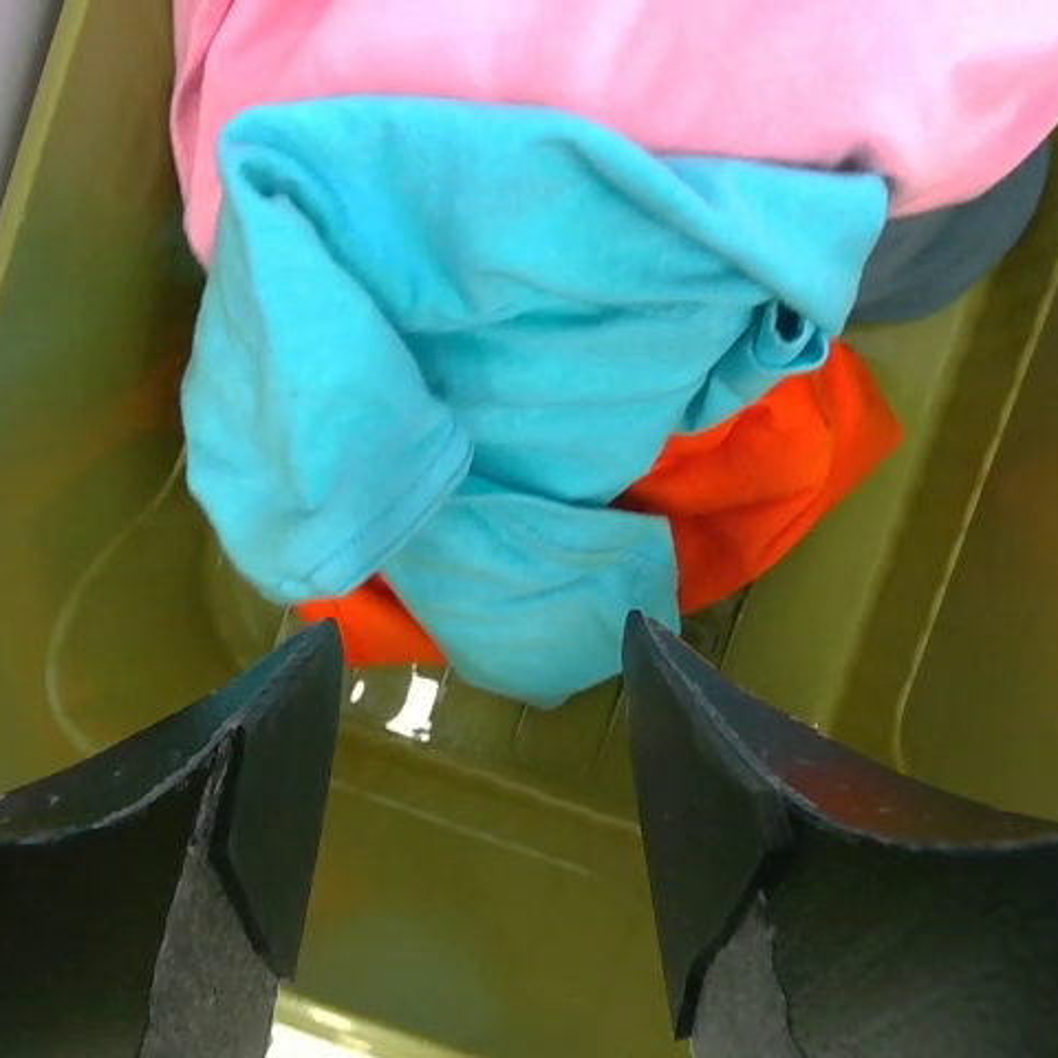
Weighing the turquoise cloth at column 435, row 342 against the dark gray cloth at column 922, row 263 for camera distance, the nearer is the turquoise cloth.
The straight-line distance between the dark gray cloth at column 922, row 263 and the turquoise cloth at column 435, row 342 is 16.8 cm.
